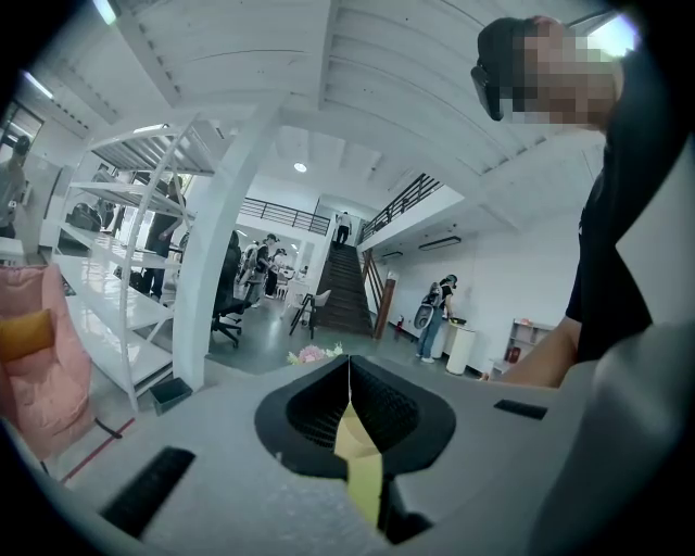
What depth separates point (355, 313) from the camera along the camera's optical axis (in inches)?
147.05

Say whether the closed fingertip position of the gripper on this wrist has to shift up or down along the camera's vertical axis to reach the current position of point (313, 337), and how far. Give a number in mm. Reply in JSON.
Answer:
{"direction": "down", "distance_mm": 967}

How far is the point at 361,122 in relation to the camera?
124.9 centimetres

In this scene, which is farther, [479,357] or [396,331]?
[396,331]

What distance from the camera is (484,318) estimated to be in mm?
2284

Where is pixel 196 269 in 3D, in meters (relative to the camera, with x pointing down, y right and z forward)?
(-0.030, -1.076, 0.929)

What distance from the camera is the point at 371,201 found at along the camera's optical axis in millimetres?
6724

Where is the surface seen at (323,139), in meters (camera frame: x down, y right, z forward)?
(-4.733, -0.818, 4.771)

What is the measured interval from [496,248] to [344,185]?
604.4 cm

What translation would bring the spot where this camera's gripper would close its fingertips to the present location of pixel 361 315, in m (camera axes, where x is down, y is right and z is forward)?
(0.918, 0.335, 3.639)

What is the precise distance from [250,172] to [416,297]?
14.604ft

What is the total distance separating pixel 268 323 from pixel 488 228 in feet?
14.313

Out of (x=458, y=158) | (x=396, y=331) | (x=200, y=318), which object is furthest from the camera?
(x=396, y=331)

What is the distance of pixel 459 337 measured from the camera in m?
2.180

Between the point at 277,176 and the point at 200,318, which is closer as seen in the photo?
the point at 200,318

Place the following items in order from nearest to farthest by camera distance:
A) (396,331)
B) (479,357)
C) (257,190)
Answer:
(479,357) < (396,331) < (257,190)

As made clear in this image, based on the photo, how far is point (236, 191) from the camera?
1.066m

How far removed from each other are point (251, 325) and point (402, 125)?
3187mm

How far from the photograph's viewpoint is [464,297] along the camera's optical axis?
2.831m

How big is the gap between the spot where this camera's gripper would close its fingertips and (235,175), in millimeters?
1462

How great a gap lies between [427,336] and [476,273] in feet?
5.098

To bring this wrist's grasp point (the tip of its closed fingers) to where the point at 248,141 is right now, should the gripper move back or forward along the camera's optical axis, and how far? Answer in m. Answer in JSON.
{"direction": "forward", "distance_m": 0.890}

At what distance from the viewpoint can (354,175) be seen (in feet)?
21.248

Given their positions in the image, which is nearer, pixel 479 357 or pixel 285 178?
pixel 479 357

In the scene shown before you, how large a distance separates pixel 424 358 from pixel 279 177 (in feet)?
25.334

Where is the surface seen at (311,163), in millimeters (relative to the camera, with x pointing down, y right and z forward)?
(-4727, -1503, 6132)

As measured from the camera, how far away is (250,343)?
1.681m
